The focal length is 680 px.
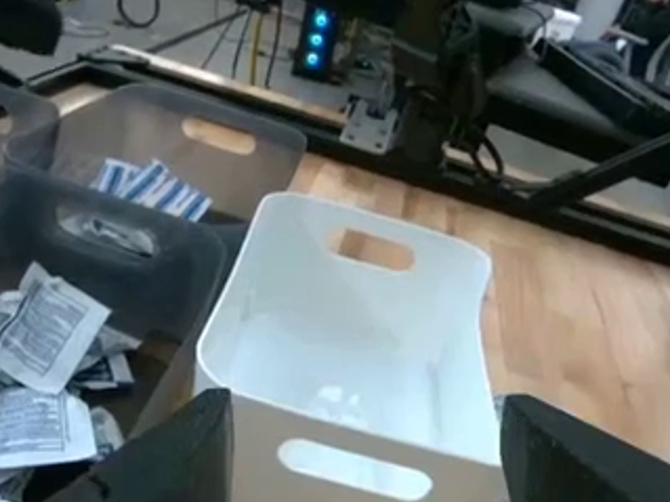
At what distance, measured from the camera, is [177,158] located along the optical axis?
53.1 cm

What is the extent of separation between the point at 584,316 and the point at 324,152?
312mm

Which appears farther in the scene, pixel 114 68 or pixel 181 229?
pixel 114 68

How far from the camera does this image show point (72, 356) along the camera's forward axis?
11.48 inches

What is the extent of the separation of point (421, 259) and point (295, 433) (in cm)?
19.8

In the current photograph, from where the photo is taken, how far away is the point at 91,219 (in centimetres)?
35.1

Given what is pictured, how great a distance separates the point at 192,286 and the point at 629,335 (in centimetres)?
38.8

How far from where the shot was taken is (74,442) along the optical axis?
0.848 feet

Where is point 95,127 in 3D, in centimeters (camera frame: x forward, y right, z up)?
(47.3, -16.6, 8.5)

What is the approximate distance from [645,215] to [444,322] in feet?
1.476

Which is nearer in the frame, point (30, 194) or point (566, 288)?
point (30, 194)

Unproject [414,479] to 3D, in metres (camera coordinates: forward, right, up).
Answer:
(0.280, 0.033, -0.096)

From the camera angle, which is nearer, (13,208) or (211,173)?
(13,208)

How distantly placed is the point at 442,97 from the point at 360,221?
0.310 meters

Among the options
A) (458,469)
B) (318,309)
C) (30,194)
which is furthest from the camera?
(318,309)

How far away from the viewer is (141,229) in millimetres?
352

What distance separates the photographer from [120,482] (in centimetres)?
7.1

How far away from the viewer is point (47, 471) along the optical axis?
10.27 inches

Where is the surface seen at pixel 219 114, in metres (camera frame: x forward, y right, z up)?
(0.507, -0.085, 0.100)

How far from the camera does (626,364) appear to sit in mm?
523

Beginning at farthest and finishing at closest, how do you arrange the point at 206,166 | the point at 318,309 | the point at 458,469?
the point at 206,166, the point at 318,309, the point at 458,469

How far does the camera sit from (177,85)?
2.383 feet

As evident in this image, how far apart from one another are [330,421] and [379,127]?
1.742 ft
